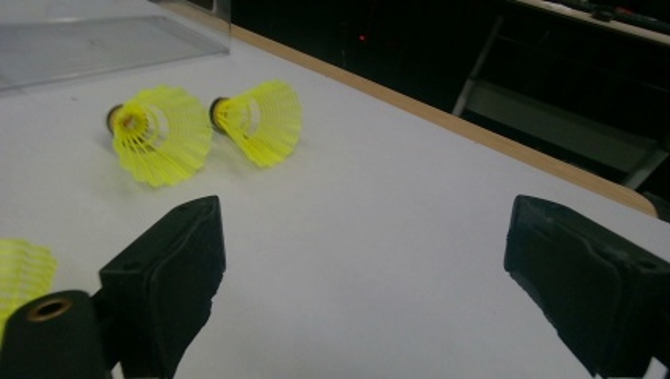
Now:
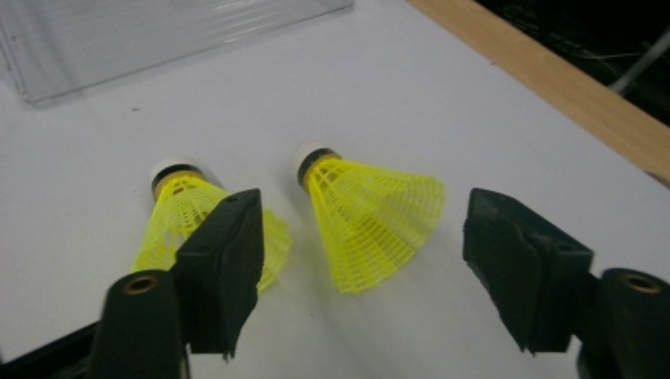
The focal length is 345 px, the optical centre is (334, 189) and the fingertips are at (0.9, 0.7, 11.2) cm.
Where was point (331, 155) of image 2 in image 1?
[228, 101]
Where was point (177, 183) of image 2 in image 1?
[124, 115]
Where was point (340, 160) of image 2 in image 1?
[230, 99]
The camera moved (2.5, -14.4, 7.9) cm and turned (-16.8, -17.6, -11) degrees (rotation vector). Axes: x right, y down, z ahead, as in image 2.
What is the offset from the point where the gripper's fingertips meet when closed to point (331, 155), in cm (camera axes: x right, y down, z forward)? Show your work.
Same point in image 1: (228, 101)
Lens distortion: small
With the camera's turn undone = (228, 101) rotated by (16.8, 17.6, 11) degrees = (361, -24)
Shift in y = -24 - 155 = -179 px
Pixels from centre = -24 - 189 = -213 px
Depth = (focal length · move down - pixels from centre · move ahead) / shift = (345 · (-14.4) - (-213) · 7.9) / (-179) = (-4968 - (-1682.7)) / (-179) = -3285.3 / (-179) = 18.4 cm
Right of the camera = (x - centre x) · depth / focal length = (331 - 334) · 18.4 / 345 = -0.2 cm
Down from the camera = (y - centre y) · depth / focal length = (155 - 189) · 18.4 / 345 = -1.8 cm
Offset = (right, down, depth) - fingertips = (-0.2, -1.8, 18.4) - (0.9, 0.7, 11.2) = (-1.1, -2.5, 7.2) cm
Is that point where the fingertips would close? no
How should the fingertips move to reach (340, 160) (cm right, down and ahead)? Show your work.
Same point in image 1: (230, 99)
Lens distortion: small
With the camera's turn undone = (230, 99) rotated by (16.8, 17.6, 11) degrees = (364, -26)
Shift in y = -26 - 160 = -186 px
Pixels from centre = -26 - 189 = -215 px
Depth = (focal length · move down - pixels from centre · move ahead) / shift = (345 · (-14.4) - (-215) · 7.9) / (-186) = (-4968 - (-1698.5)) / (-186) = -3269.5 / (-186) = 17.6 cm
Right of the camera = (x - centre x) · depth / focal length = (340 - 334) · 17.6 / 345 = 0.3 cm
Down from the camera = (y - centre y) · depth / focal length = (160 - 189) · 17.6 / 345 = -1.5 cm
Offset = (right, down, depth) - fingertips = (0.3, -1.5, 17.6) - (0.9, 0.7, 11.2) = (-0.6, -2.2, 6.4) cm
Is that point where the fingertips would close? no
